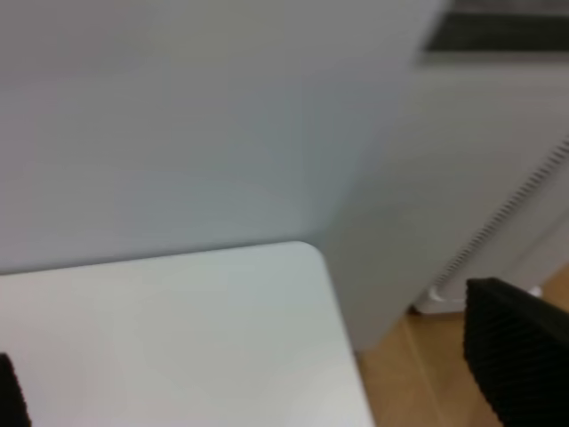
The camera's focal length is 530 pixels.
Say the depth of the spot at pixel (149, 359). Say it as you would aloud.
fifty-one centimetres
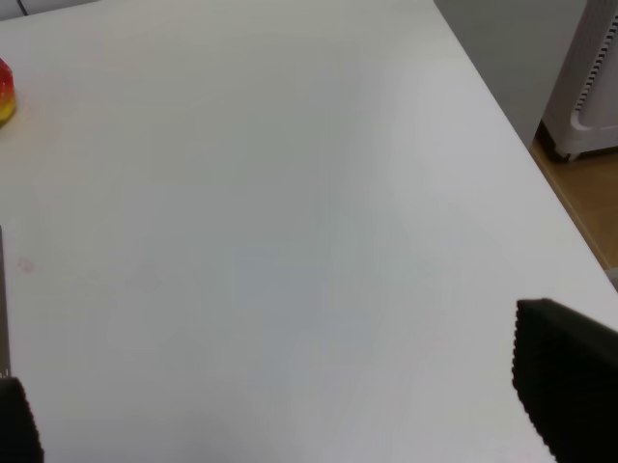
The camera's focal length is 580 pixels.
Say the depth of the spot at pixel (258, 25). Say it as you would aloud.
sixty-two centimetres
